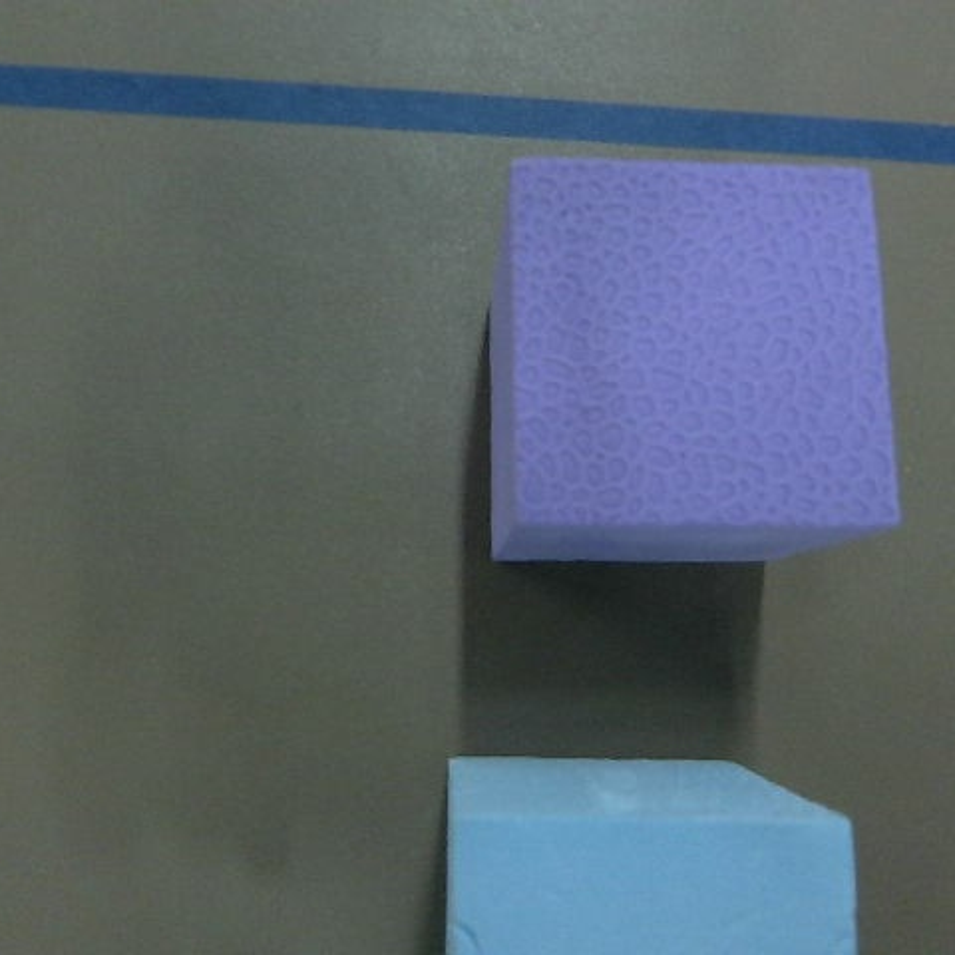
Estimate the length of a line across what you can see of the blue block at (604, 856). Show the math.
True size ≈ 5.9 cm
Endpoints: (450, 856), (852, 856)
Apparent size = 852 − 450 = 402 px
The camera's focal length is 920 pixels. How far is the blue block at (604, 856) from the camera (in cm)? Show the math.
Distance from the camera = focal length × true size / apparent size = 920 × 5.9 / 402 = 13.5 cm
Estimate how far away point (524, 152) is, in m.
0.214
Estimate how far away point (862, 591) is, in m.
0.202
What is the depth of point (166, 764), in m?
0.188
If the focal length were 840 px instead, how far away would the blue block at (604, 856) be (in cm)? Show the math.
Distance from the camera = focal length × true size / apparent size = 840 × 5.9 / 402 = 12.3 cm
